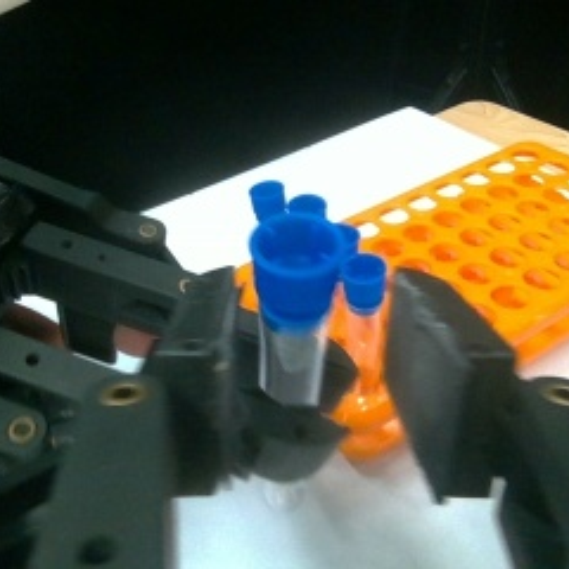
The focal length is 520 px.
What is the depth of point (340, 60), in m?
1.204
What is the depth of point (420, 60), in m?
1.377
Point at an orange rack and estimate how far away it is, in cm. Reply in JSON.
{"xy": [546, 235], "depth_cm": 28.4}
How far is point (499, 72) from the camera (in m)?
1.357
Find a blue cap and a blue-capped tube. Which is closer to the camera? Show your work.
Blue cap: pixel (361, 273), depth ≈ 18.0 cm
Blue-capped tube: pixel (292, 352), depth ≈ 11.1 cm
Comparison: 11.1 < 18.0
Closer: blue-capped tube
